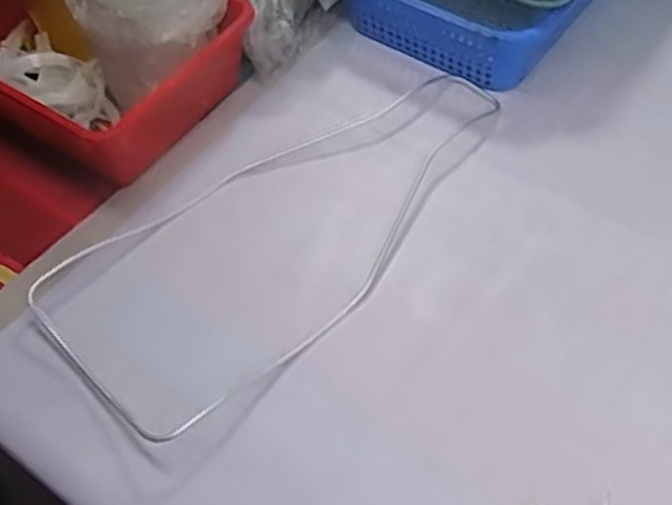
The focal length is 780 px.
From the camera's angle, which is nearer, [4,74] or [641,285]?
[641,285]

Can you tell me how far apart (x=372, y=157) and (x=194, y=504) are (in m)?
0.446

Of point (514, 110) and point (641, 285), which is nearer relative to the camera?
point (641, 285)

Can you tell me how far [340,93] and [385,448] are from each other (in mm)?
471

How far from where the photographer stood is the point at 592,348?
2.584ft

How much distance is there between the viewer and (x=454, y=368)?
0.784 m

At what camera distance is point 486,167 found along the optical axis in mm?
927

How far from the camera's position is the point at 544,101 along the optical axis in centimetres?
99.3

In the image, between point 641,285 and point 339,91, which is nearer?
point 641,285

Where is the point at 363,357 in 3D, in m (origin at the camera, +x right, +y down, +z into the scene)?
(0.027, 0.105, 0.783)

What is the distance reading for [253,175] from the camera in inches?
36.89

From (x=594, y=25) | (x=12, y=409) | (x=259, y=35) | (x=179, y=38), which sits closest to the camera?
(x=12, y=409)

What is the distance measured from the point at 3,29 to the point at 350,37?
18.14 inches

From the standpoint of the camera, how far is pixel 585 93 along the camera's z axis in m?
0.999

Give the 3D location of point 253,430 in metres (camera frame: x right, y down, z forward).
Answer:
(-0.077, 0.166, 0.736)

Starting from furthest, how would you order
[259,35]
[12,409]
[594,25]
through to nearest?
[594,25] > [259,35] > [12,409]

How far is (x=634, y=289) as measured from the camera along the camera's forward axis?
0.818m

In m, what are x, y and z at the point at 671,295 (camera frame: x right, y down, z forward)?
(0.349, 0.045, 0.812)

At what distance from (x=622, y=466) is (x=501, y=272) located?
8.95 inches

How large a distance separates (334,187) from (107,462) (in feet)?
1.267

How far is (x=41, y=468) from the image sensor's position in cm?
75.2

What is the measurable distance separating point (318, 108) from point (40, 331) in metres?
0.428

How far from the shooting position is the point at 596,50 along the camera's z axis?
3.427 ft
